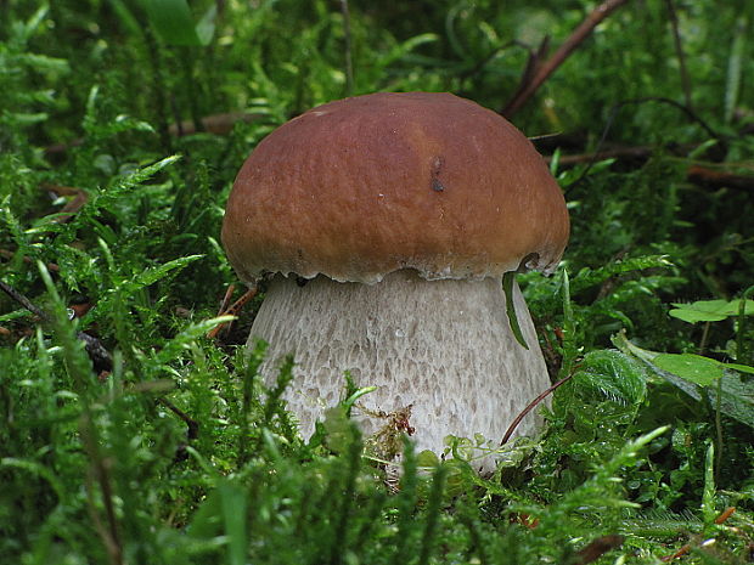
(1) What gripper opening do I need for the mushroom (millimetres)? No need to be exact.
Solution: 95 mm
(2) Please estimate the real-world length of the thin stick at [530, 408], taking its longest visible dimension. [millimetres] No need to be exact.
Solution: 24 mm
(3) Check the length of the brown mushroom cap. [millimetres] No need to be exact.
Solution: 78 mm
